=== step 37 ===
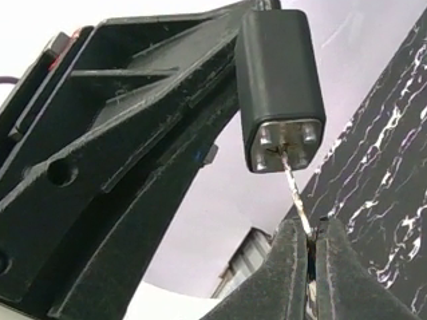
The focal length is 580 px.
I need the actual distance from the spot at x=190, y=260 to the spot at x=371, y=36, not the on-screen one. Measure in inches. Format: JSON {"value_in": 17.5}
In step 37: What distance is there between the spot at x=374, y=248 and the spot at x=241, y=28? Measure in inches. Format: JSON {"value_in": 22.0}
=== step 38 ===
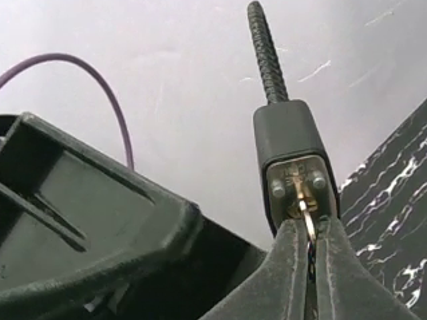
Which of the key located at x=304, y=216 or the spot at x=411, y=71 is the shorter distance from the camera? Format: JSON {"value": "key located at x=304, y=216"}
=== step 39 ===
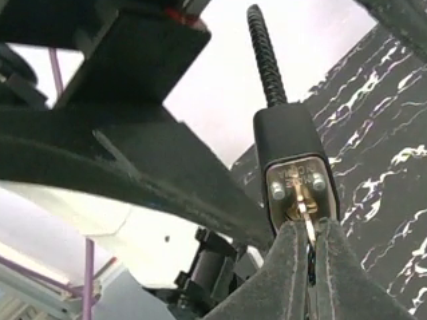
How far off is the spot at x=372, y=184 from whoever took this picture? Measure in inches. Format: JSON {"value_in": 25.7}
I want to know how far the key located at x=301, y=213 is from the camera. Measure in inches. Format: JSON {"value_in": 5.8}
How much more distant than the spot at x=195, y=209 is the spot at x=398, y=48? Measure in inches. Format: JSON {"value_in": 23.0}
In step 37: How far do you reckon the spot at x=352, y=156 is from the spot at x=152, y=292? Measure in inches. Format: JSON {"value_in": 13.9}
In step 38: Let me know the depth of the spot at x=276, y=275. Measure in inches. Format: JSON {"value_in": 4.1}
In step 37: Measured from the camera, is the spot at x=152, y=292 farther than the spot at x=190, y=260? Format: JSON {"value": false}
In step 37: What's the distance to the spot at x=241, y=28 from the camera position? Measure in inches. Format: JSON {"value_in": 6.2}
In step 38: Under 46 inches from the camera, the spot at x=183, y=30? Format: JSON {"value": true}
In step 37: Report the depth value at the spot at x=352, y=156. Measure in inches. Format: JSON {"value_in": 31.4}
